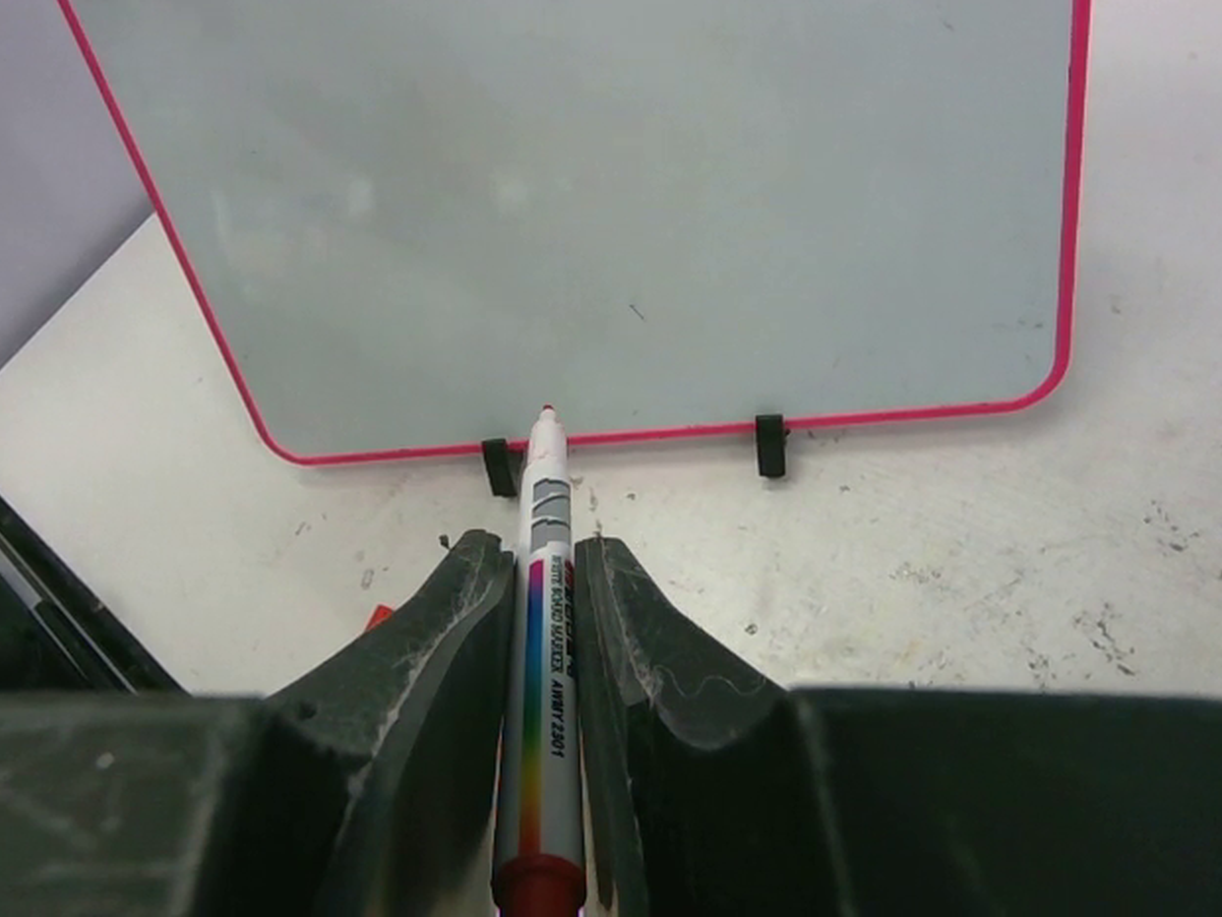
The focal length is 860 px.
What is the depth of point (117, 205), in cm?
72.2
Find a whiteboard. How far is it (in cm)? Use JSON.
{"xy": [660, 199], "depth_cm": 38.9}
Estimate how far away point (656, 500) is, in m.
0.44
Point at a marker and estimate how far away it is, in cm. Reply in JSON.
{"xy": [544, 662], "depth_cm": 11.4}
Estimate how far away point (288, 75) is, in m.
0.39
